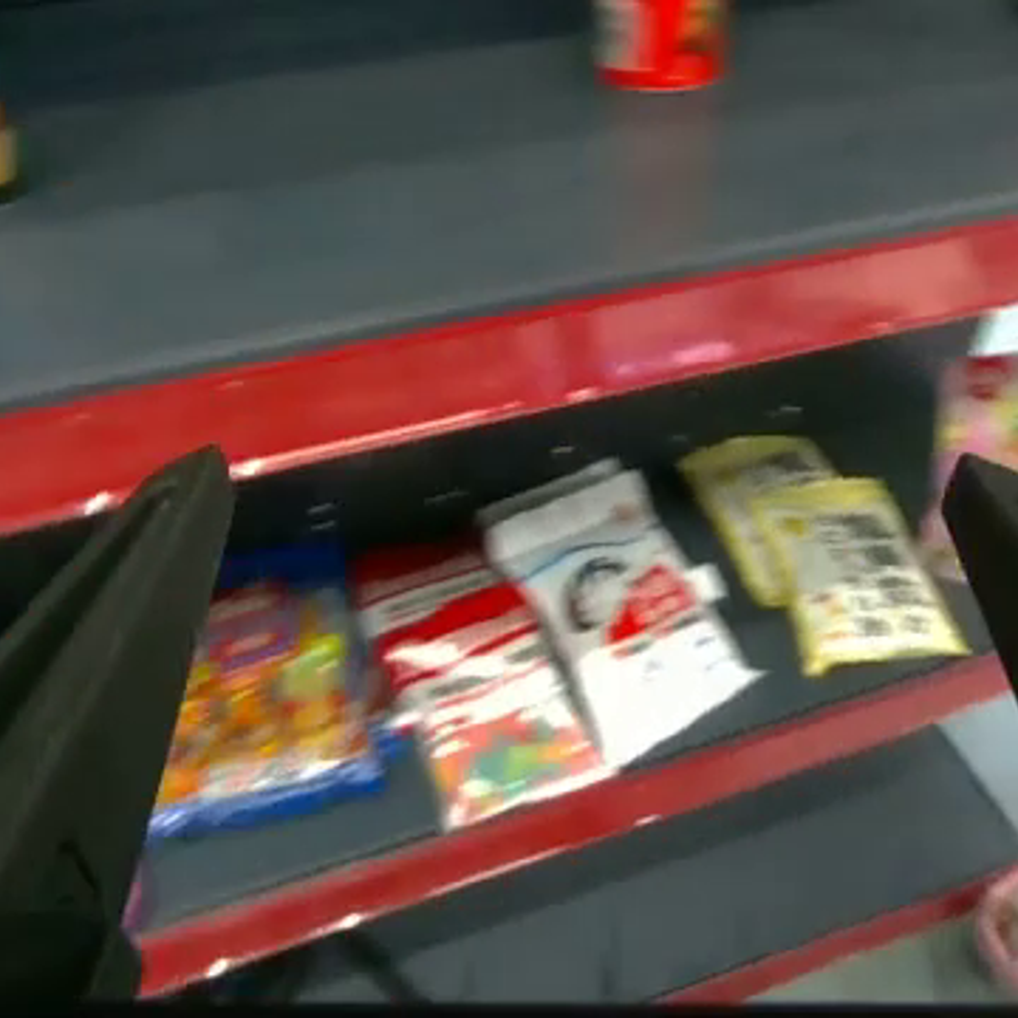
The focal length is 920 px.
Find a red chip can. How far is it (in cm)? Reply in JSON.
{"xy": [660, 46], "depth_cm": 49.1}
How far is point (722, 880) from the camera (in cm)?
99.3
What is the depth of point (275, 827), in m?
0.636
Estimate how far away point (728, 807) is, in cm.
104.0
